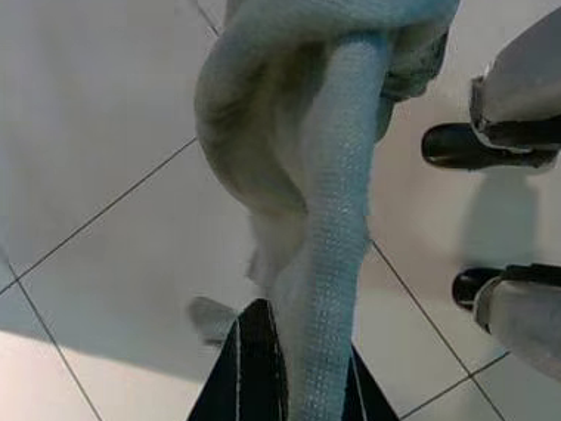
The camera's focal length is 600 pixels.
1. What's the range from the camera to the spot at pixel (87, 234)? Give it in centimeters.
Maybe 98.7cm.
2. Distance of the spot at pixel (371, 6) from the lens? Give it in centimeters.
Roughly 7.8cm.
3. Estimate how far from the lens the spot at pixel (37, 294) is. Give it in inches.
Somewhere near 38.8in.
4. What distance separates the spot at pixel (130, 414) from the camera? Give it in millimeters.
Depth: 950mm.
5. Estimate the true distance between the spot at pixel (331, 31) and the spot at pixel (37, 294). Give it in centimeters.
About 101.2cm, straight-line.
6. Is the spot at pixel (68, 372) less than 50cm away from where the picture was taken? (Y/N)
N
